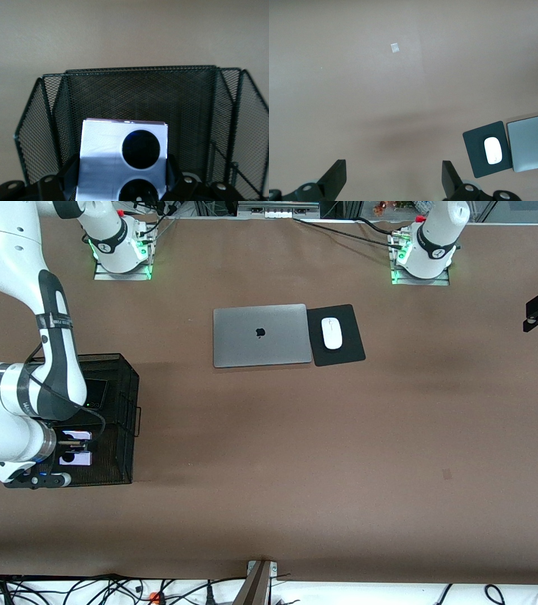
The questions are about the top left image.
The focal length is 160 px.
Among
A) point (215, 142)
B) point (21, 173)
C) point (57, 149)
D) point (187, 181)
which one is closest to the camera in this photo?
point (187, 181)

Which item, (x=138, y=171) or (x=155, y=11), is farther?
(x=155, y=11)

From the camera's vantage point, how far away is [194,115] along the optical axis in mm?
282

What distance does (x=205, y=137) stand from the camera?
293 mm

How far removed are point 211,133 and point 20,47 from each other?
342mm

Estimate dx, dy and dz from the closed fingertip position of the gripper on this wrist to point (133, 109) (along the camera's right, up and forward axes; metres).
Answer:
(0.008, 0.045, 0.112)

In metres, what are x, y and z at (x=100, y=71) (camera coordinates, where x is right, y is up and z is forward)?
(-0.055, 0.047, 0.255)

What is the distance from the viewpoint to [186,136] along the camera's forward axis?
29.2 centimetres

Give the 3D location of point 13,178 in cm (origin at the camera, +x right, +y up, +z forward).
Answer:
(-22.8, -14.5, 30.1)

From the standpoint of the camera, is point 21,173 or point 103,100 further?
point 21,173

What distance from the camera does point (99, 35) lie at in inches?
9.72

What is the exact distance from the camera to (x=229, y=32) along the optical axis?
0.832ft

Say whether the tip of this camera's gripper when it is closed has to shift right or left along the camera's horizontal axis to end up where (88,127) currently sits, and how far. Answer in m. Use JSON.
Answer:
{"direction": "left", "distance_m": 0.034}

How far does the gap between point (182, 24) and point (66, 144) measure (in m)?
0.260

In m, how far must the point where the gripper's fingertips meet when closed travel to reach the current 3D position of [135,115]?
0.121

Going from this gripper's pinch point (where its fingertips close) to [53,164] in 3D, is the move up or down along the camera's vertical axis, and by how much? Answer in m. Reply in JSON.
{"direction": "down", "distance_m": 0.021}

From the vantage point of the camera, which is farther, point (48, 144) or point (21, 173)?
point (21, 173)

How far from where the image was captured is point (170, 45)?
0.254m

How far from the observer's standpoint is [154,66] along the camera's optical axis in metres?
0.261

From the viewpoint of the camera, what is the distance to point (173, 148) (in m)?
0.297

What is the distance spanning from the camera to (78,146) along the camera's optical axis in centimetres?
28.6

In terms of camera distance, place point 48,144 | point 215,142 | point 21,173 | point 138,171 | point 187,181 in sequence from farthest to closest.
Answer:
point 21,173, point 215,142, point 48,144, point 138,171, point 187,181

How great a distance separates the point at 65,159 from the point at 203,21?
0.298 meters

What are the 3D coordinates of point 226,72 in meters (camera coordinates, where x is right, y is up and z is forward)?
(0.130, 0.041, 0.232)

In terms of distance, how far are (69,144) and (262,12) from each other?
0.368 meters

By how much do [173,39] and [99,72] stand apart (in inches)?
4.98

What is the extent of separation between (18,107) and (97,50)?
16.3 centimetres
